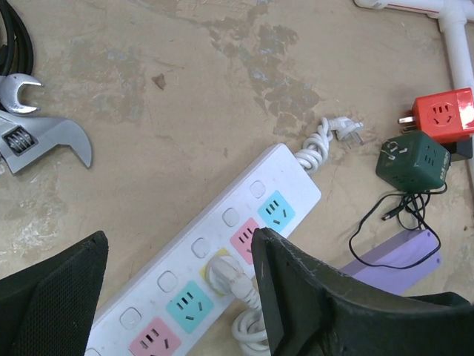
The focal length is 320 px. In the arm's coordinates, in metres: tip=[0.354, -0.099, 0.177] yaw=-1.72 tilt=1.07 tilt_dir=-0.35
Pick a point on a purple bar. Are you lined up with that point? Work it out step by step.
Purple bar: pixel (409, 245)
Spot straight below the gripper: (132, 238)
Gap right in the picture: about 0.337 m
Gap up in the picture: about -0.007 m
Picture right, in the arm's axes = (cos(yaw), sin(yaw)) = (cos(-1.72), sin(-1.72)) = (-0.149, -0.989)
Picture up, in the arm's axes = (-sin(yaw), cos(yaw)) = (0.989, -0.149)
Move = gap right * picture right + gap up * picture up = 0.337 * (-0.149, -0.989) + (-0.007) * (0.989, -0.149) = (-0.057, -0.332) m
Target = tip + move = (0.354, -0.099) + (-0.057, -0.332) = (0.297, -0.431) m
Length of the move = sqrt((-0.057)^2 + (-0.332)^2) = 0.337 m
Lined up (within 0.02 m)? 0.337 >= 0.02, so no
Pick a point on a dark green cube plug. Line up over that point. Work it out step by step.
Dark green cube plug: pixel (413, 159)
Spot straight below the gripper: (132, 238)
Gap right in the picture: about 0.326 m
Gap up in the picture: about 0.094 m
Picture right, in the arm's axes = (cos(yaw), sin(yaw)) = (cos(-1.72), sin(-1.72)) = (-0.149, -0.989)
Picture up, in the arm's axes = (-sin(yaw), cos(yaw)) = (0.989, -0.149)
Move = gap right * picture right + gap up * picture up = 0.326 * (-0.149, -0.989) + 0.094 * (0.989, -0.149) = (0.044, -0.336) m
Target = tip + move = (0.354, -0.099) + (0.044, -0.336) = (0.398, -0.435) m
Length of the move = sqrt(0.044^2 + (-0.336)^2) = 0.339 m
Lined up to begin with (within 0.02 m)? 0.339 >= 0.02, so no
